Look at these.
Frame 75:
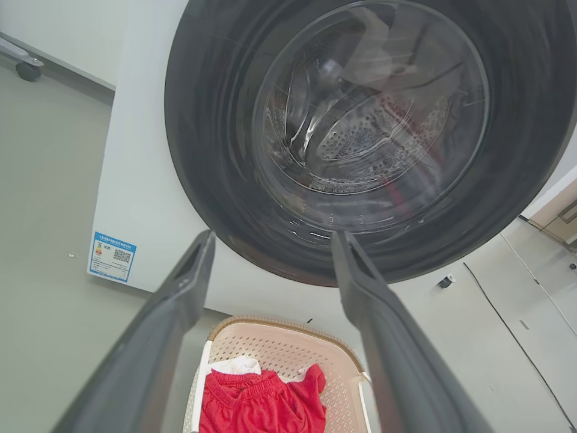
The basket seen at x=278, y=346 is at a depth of 53 cm.
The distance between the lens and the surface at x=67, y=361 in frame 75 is 42 cm.
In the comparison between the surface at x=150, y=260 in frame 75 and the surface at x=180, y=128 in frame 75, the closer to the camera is the surface at x=180, y=128 in frame 75.
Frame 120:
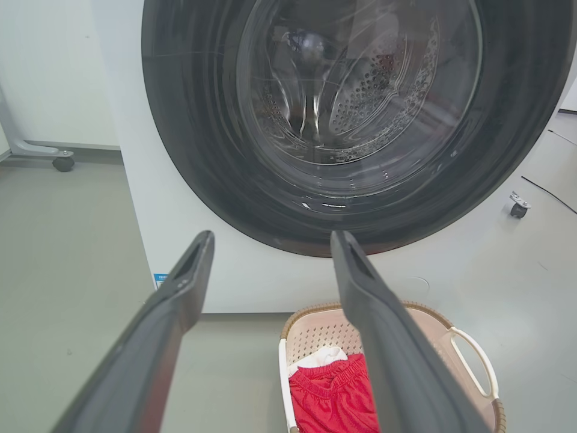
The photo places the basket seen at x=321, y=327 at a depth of 51 cm.
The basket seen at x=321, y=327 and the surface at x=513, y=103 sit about 43 cm from each other.
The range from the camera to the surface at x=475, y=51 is 37 cm.
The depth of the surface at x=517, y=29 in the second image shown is 33 cm.
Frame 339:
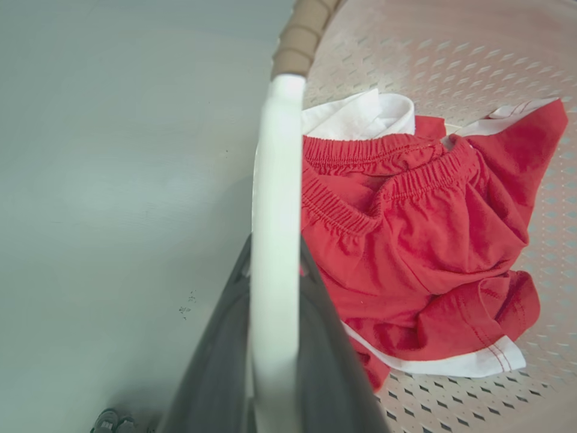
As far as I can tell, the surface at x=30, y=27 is 17 cm from the camera.
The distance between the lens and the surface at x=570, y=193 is 25 cm.
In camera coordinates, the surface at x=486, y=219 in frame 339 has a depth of 21 cm.
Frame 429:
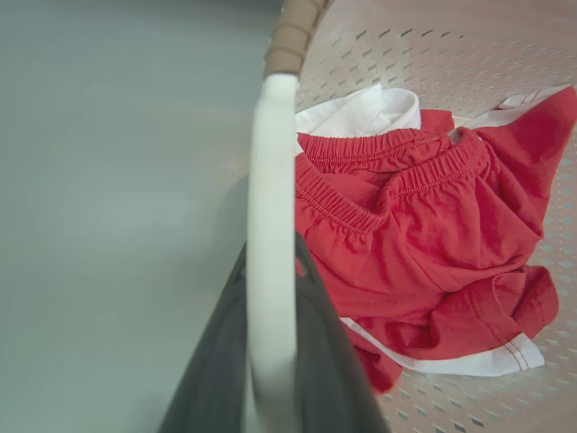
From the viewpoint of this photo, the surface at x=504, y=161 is 24 cm away.
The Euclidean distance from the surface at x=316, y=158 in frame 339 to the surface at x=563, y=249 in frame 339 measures 24 cm.
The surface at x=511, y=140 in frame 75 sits 37 cm from the camera.
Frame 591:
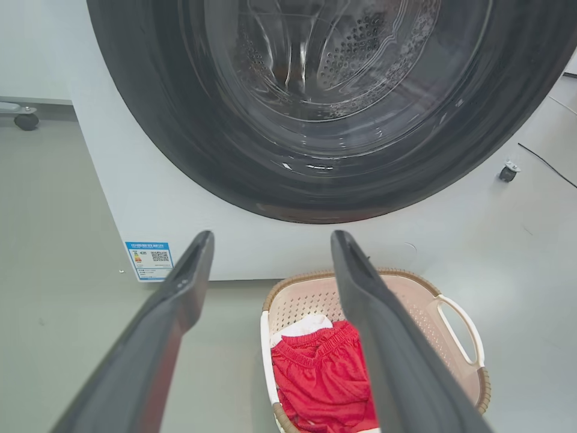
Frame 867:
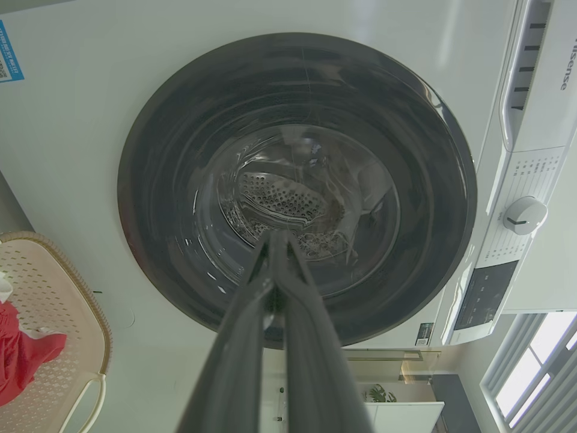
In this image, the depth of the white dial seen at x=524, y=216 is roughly 44 cm.
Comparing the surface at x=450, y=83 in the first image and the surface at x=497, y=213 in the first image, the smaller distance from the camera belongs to the surface at x=450, y=83 in the first image.
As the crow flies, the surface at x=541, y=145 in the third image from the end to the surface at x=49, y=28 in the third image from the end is 36 cm.
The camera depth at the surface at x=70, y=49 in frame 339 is 18 cm.
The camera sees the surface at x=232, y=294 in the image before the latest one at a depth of 58 cm.
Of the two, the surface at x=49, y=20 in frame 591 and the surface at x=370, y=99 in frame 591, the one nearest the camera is the surface at x=49, y=20 in frame 591.
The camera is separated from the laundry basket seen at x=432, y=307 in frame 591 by 49 cm.
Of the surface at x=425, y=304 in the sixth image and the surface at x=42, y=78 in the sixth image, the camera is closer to the surface at x=42, y=78 in the sixth image.
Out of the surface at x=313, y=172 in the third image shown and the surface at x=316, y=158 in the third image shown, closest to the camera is the surface at x=313, y=172 in the third image shown.
